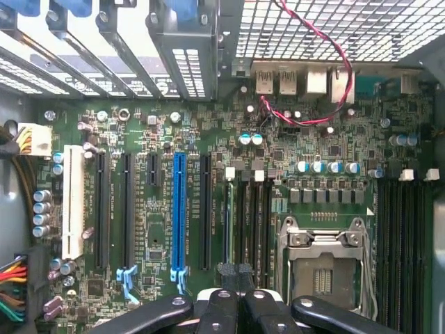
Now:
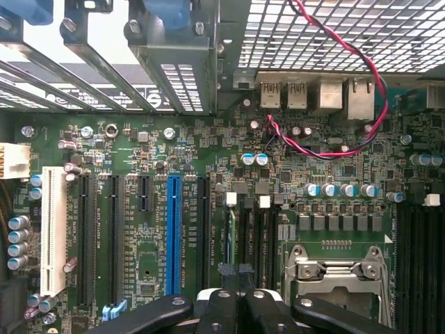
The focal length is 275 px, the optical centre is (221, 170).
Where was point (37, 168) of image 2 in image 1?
[58, 148]
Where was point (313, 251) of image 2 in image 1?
[303, 222]
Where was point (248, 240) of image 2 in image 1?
[245, 212]
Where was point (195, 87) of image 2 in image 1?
[199, 72]
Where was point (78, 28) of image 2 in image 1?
[110, 19]
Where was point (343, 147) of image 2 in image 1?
[329, 129]
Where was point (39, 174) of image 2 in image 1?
[61, 152]
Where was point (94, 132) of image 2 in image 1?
[108, 116]
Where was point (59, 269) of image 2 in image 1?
[78, 236]
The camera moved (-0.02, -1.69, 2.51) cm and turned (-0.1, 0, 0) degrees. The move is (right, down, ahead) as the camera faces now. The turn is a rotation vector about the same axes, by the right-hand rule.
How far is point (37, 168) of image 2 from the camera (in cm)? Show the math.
Match in image 1: (58, 148)
Lens distortion: small
Without the rotation = (58, 148) rotated by (0.1, 0, 0) degrees = (58, 148)
Disparity in x = 58 - 37 = 21 px
Pixels from centre = 58 - 221 = -163 px
Depth = (focal length * move right - pixels from centre * move ahead) / disparity = (275 * (-0.02) - (-163) * 2.51) / 21 = (-5.5 - (-409.13)) / 21 = 403.63 / 21 = 19.2 cm
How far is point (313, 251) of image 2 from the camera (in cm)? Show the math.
Match in image 1: (303, 222)
Lens distortion: small
Without the rotation = (303, 222) rotated by (0.1, 0, 0) degrees = (303, 222)
Disparity in y = 222 - 251 = -29 px
Pixels from centre = 222 - 170 = 52 px
Depth = (focal length * move down - pixels from centre * move ahead) / disparity = (275 * (-1.69) - 52 * 2.51) / (-29) = (-464.75 - 130.52) / (-29) = -595.27 / (-29) = 20.5 cm
